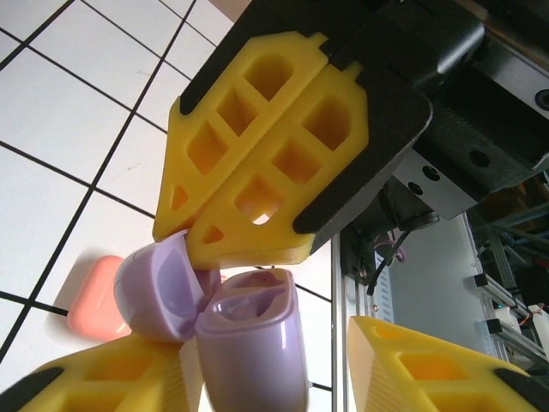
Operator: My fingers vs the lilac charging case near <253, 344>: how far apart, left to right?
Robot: Left 5 millimetres
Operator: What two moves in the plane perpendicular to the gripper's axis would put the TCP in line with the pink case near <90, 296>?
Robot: Left 127 millimetres / down 84 millimetres
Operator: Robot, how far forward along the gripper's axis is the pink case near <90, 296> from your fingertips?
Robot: 110 millimetres
